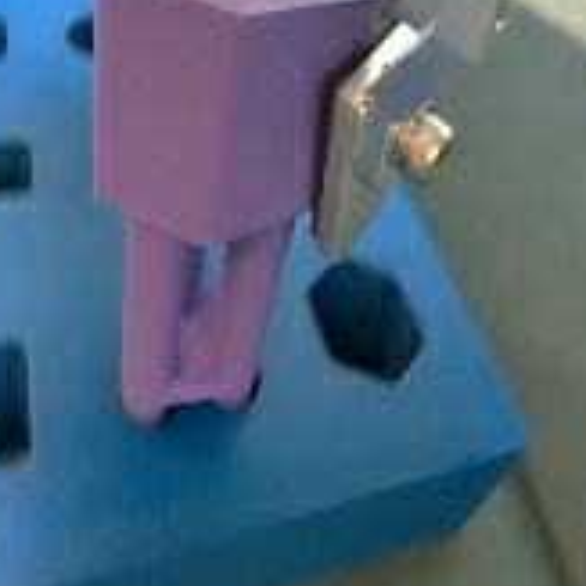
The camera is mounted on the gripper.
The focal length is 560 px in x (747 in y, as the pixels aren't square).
Operator: From this vantage point, how far off is the point at (346, 393)? Tell me briefly.
Robot: It's roughly 7.4 inches from the lens.
Operator: Which is nearer to us in this shot, the point at (465, 181) or the point at (307, 382)? Tell me briefly.
Robot: The point at (307, 382), it seems.
Operator: Camera-wise, the point at (483, 131) or the point at (408, 249), which is closer? Tell me briefly.
Robot: That's the point at (408, 249).
Operator: Tell me: the point at (19, 580) or the point at (515, 48), which is nearer the camera? Tell me briefly.
Robot: It's the point at (19, 580).
